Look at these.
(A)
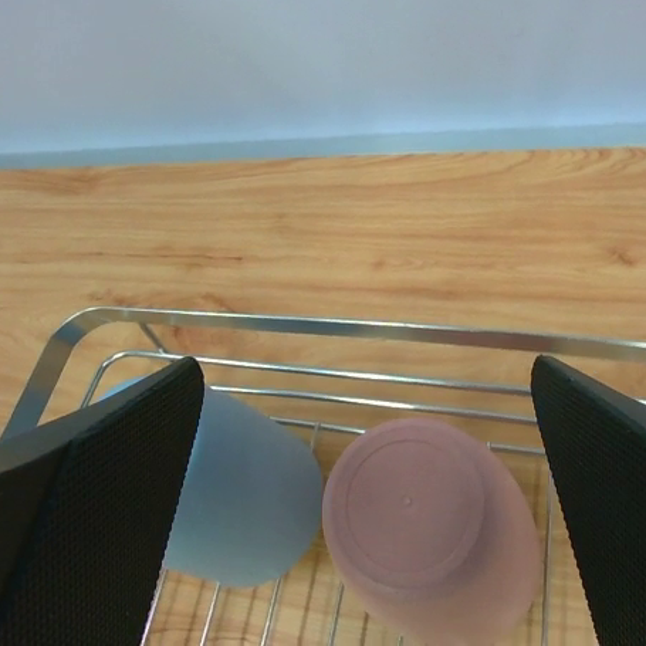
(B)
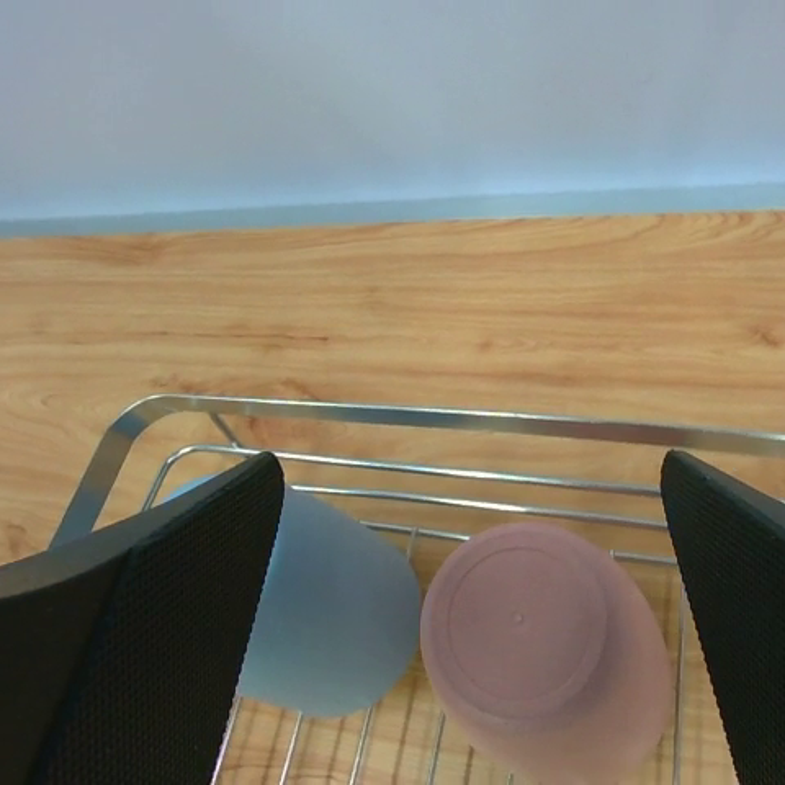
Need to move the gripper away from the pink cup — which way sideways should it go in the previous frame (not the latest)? left
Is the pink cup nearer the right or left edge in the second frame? right
